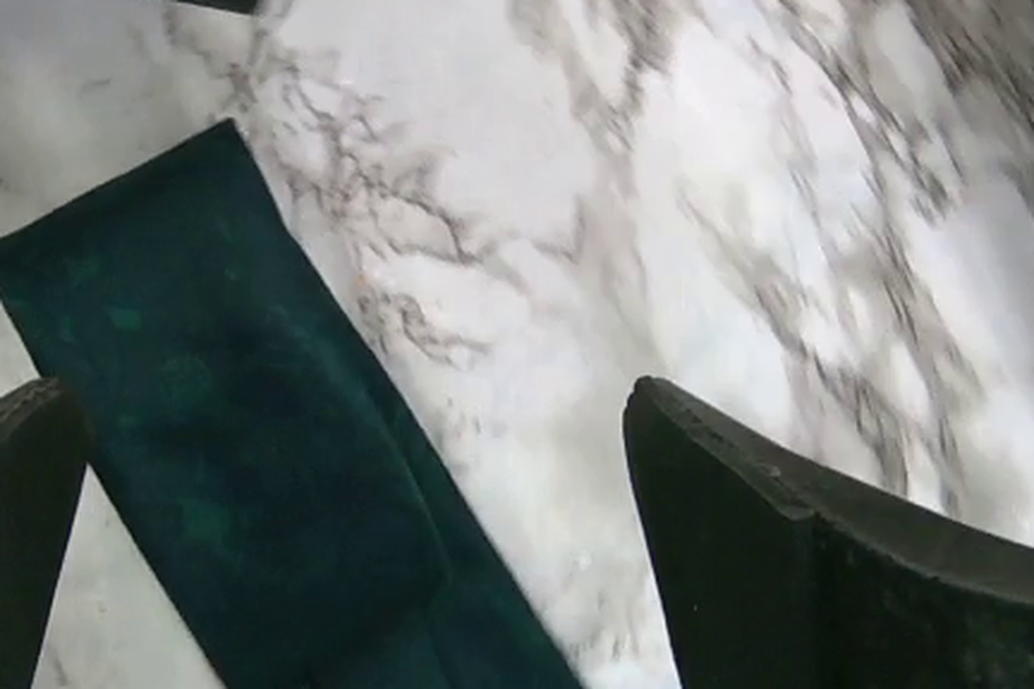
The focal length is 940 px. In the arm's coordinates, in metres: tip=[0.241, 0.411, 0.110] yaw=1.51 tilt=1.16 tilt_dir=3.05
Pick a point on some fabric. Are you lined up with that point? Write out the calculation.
Fabric: pixel (286, 496)
Going straight down, the gripper lands at: (345, 438)
Gap right in the image ≈ -0.011 m
Gap up in the image ≈ -0.012 m
Image right, in the arm's axes = (cos(yaw), sin(yaw)) = (cos(1.51), sin(1.51)) = (0.061, 0.998)
Image up, in the arm's axes = (-sin(yaw), cos(yaw)) = (-0.998, 0.061)
Move = gap right × image right + gap up × image up = -0.011 × (0.061, 0.998) + (-0.012) × (-0.998, 0.061) = (0.011, -0.012) m
Target = tip + move = (0.241, 0.411) + (0.011, -0.012) = (0.252, 0.399) m
Distance to move = √(0.011² + (-0.012)²) = 0.016 m
Lined up (within 0.02 m)? 0.016 < 0.02, so yes
